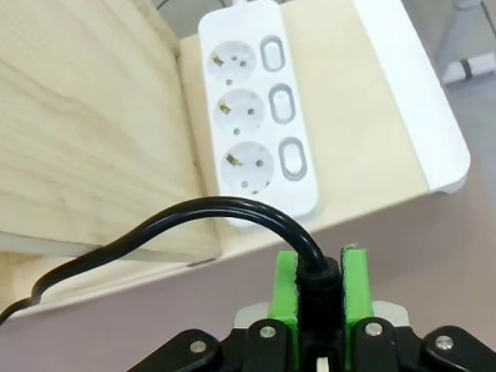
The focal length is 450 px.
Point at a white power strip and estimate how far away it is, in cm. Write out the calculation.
Position in the image: (258, 134)
Edge pixels: (209, 122), (301, 104)
Size in pixels = √((301 - 209)² + (122 - 104)²) = 94 px
True size ≈ 7.1 cm
Distance = focal length · true size / size in pixels = 450 · 7.1 / 94 = 34.0 cm
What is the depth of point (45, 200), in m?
0.134
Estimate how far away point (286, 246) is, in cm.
38.2
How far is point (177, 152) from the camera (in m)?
0.307
